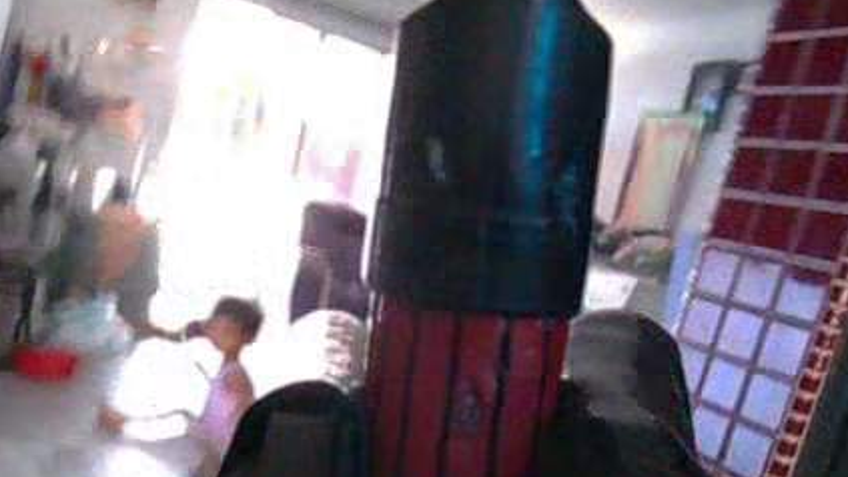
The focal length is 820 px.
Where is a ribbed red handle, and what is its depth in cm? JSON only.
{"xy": [464, 387], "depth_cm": 8.0}
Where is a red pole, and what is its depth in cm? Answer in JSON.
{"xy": [482, 243], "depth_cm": 7.7}
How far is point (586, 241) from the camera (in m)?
0.082
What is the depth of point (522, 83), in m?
0.075
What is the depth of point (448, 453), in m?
0.081
